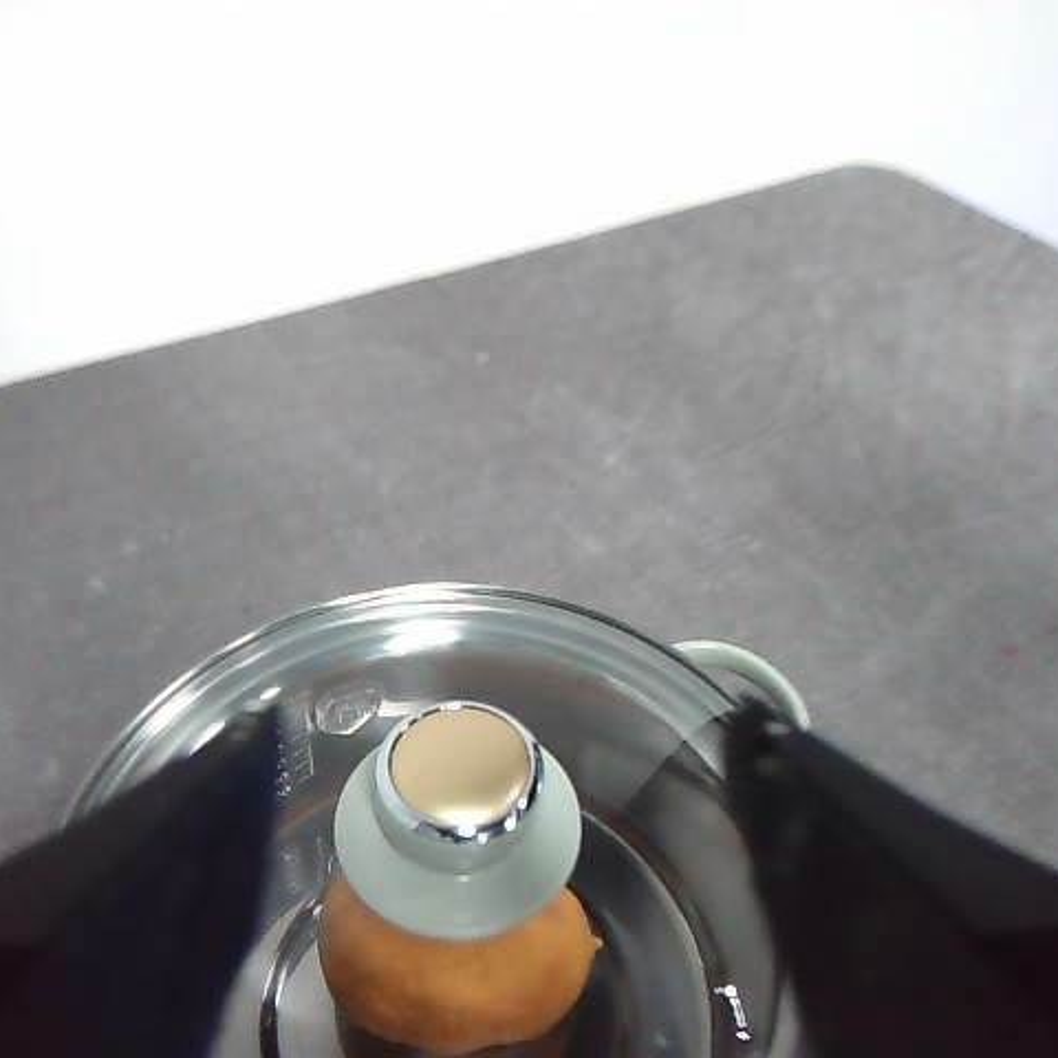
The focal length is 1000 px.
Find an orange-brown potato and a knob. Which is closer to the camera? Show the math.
Orange-brown potato: pixel (457, 979), depth: about 30.0 cm
Knob: pixel (457, 805), depth: about 26.7 cm
Depths: 26.7 < 30.0
Closer to the camera: knob
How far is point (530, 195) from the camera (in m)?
0.88
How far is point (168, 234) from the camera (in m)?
0.72
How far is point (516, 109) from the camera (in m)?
0.82
